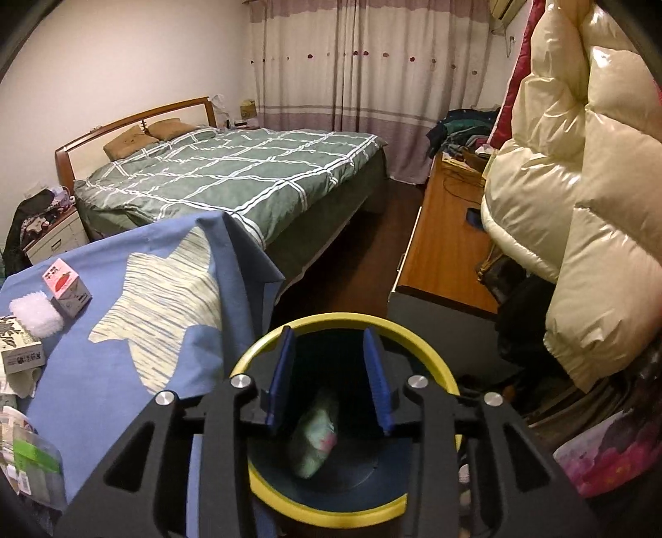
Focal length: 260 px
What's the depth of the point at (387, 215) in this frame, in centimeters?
208.0 centimeters from the camera.

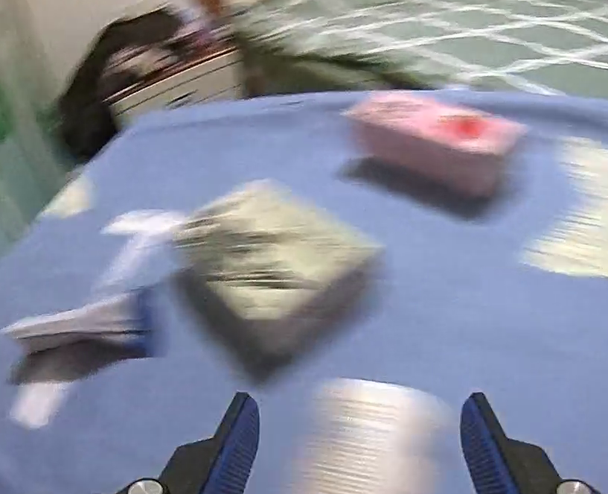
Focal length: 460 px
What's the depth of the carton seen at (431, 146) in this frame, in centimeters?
27.7 centimeters from the camera.

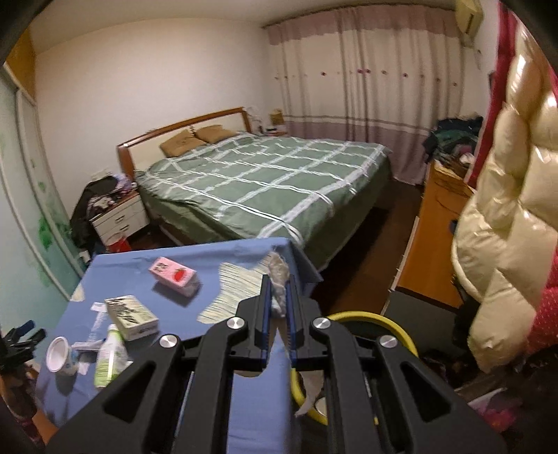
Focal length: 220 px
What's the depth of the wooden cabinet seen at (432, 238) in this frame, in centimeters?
70.3 centimeters from the camera.

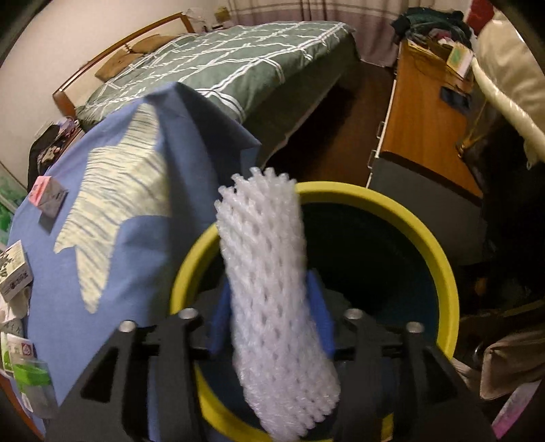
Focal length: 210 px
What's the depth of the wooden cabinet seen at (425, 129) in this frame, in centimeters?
36.3 centimeters from the camera.

